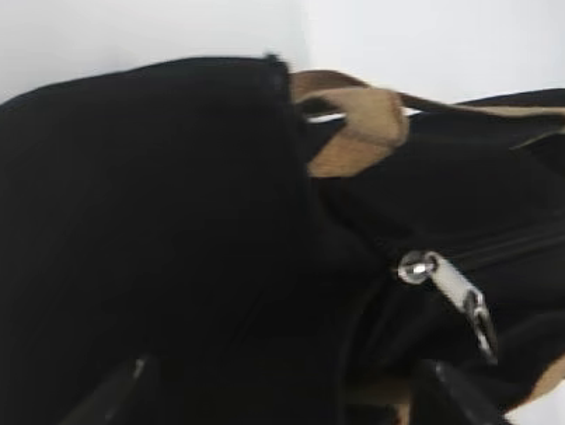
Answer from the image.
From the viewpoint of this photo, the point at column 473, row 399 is 10 cm away.
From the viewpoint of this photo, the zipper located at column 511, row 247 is 24 cm away.
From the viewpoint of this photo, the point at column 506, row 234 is 24 cm away.
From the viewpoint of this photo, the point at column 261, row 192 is 18 cm away.
